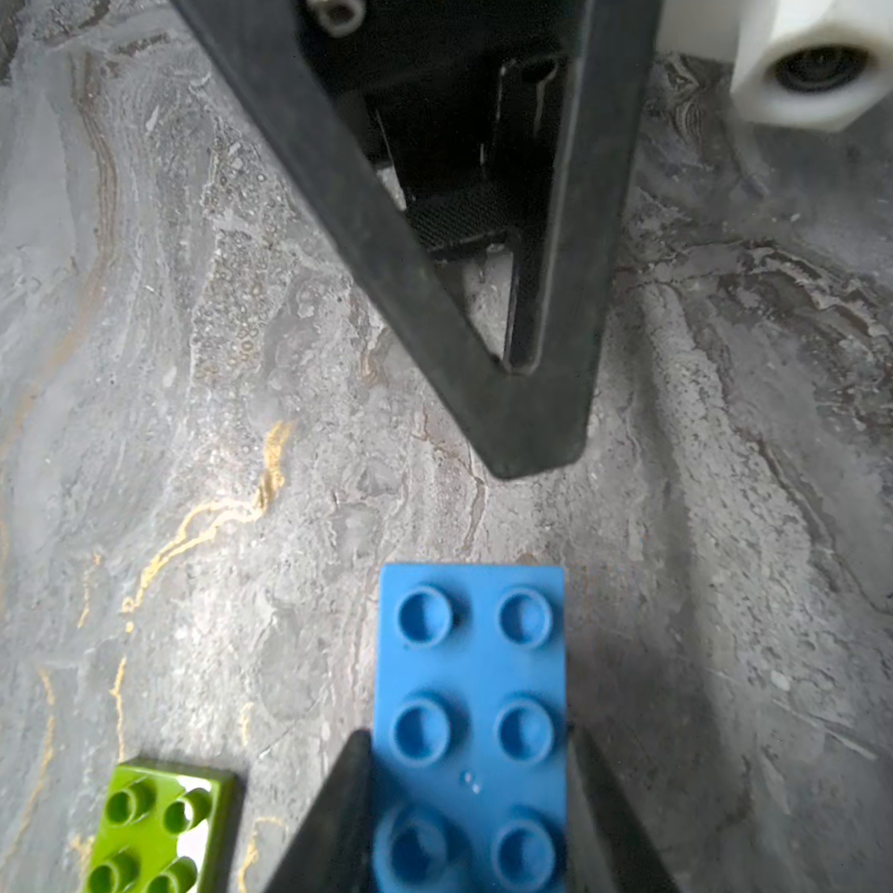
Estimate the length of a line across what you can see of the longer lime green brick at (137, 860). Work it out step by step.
Physical size ~ 3.3 cm
Edge pixels: (92, 853), (214, 872)
Apparent size = sqrt((214 - 92)**2 + (872 - 853)**2) = 123 px
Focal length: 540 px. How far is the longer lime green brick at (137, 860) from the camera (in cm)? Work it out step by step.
Depth = focal length * physical size / apparent size = 540 * 3.3 / 123 = 14.5 cm
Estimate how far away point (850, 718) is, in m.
0.16
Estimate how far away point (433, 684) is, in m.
0.09
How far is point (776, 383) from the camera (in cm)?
18.3
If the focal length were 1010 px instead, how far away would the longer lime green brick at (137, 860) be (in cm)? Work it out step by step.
Depth = focal length * physical size / apparent size = 1010 * 3.3 / 123 = 27.1 cm
